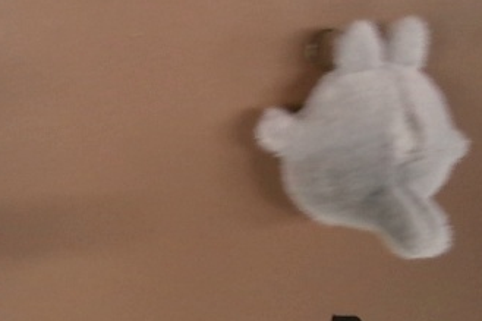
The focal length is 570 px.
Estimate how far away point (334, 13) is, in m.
0.317
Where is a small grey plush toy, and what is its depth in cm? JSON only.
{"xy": [374, 144], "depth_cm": 28.4}
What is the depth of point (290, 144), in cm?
30.0
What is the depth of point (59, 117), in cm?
31.6
